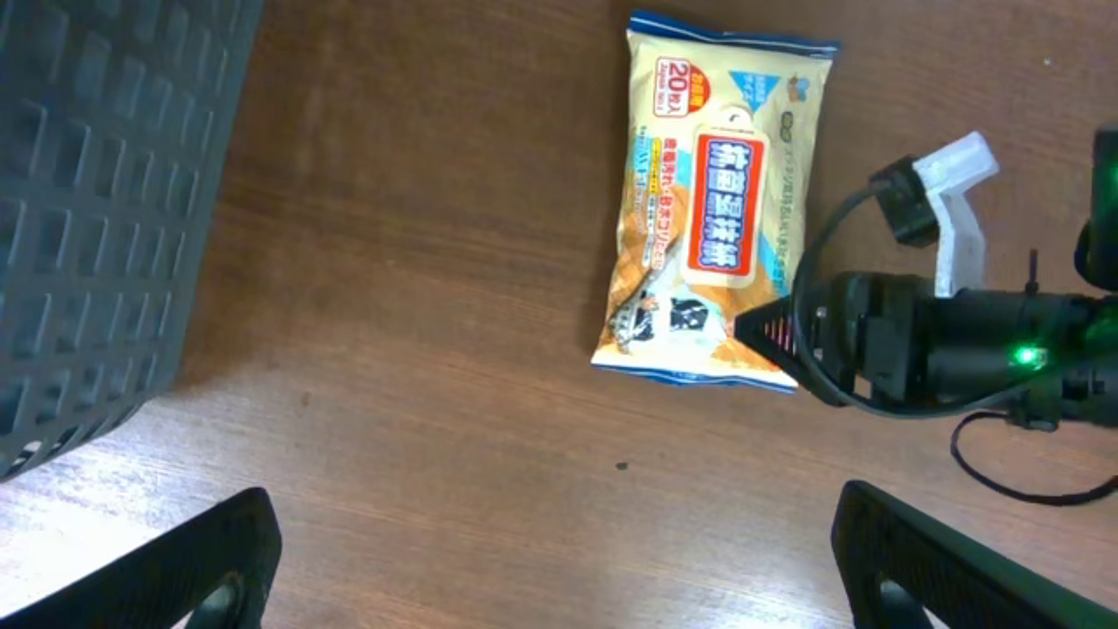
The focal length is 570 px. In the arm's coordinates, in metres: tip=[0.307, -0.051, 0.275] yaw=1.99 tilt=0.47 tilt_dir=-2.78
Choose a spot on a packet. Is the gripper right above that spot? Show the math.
Packet: at (717, 217)
Going straight down, the gripper lands at: (545, 370)
Gap right in the image ≈ 0.105 m
Gap up in the image ≈ 0.098 m
Image right, in the arm's axes = (cos(yaw), sin(yaw)) = (cos(1.99), sin(1.99)) = (-0.407, 0.913)
Image up, in the arm's axes = (-sin(yaw), cos(yaw)) = (-0.913, -0.407)
Move = gap right · image right + gap up · image up = 0.105 · (-0.407, 0.913) + 0.098 · (-0.913, -0.407) = (-0.132, 0.056) m
Target = tip + move = (0.307, -0.051) + (-0.132, 0.056) = (0.175, 0.005) m
Length of the move = √((-0.132)² + 0.056²) = 0.143 m
Lined up (within 0.02 m)? 0.143 ≥ 0.02, so no
